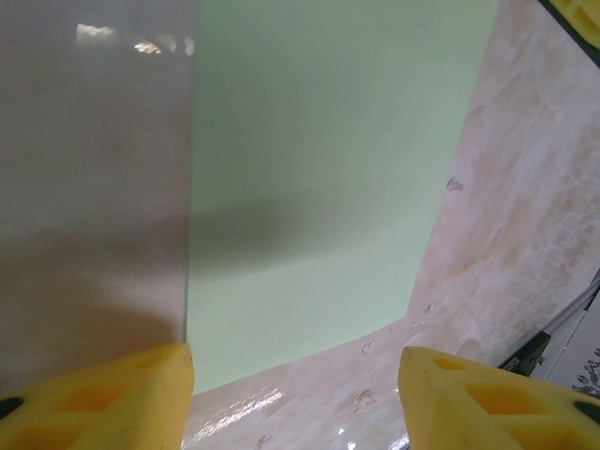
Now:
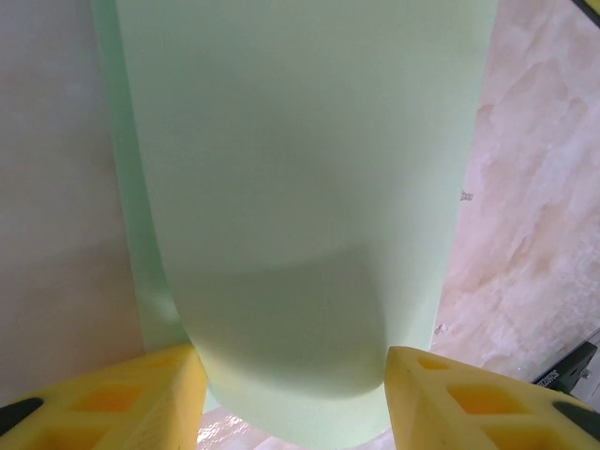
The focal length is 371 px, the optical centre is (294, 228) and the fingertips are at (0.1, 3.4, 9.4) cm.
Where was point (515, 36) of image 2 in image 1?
[504, 49]
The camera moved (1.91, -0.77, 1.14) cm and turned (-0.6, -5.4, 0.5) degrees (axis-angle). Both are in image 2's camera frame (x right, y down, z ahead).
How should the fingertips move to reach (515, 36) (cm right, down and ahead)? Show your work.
Match in image 1: (504, 49)
Lens distortion: small
Corrected for the turn = (504, 49) rotated by (0.6, 5.4, -0.5) degrees = (552, 31)
Disparity in x = 552 - 515 = 37 px
Pixels from centre = 552 - 294 = 258 px
Depth = (focal length * move right - pixels from centre * move ahead) / disparity = (371 * 1.91 - 258 * 1.14) / 37 = (708.61 - 294.12) / 37 = 414.49 / 37 = 11.2 cm
Right of the camera ≈ 6.8 cm
Down from the camera ≈ -5.9 cm
From the fingertips = (right, down, depth) - fingertips = (6.8, -5.9, 11.2) - (0.1, 3.4, 9.4) = (6.7, -9.3, 1.8) cm
Between the fingers? no
